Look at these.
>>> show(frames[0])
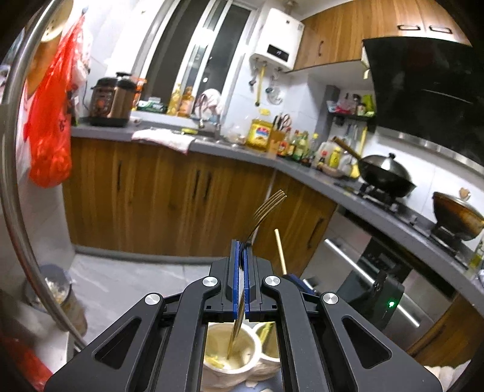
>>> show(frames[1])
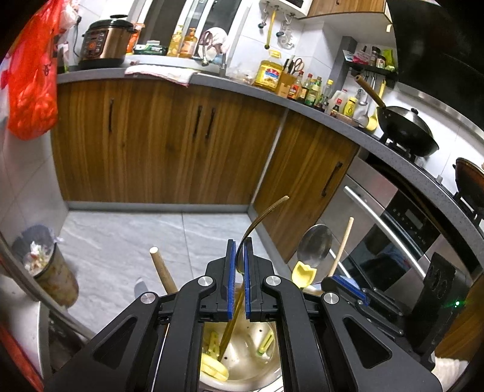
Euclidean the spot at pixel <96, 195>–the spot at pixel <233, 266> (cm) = 107
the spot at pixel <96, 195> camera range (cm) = 80
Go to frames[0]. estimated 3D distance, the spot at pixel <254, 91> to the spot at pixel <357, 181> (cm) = 107
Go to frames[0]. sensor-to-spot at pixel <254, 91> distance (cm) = 135
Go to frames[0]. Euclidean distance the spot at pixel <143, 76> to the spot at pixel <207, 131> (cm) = 77
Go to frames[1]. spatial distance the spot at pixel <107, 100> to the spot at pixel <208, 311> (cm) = 88
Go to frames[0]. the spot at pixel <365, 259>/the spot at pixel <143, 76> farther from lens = spot at pixel <143, 76>
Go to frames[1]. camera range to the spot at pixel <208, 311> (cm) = 6
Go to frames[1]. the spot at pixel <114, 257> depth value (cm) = 72
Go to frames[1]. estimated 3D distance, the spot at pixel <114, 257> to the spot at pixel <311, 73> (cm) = 166
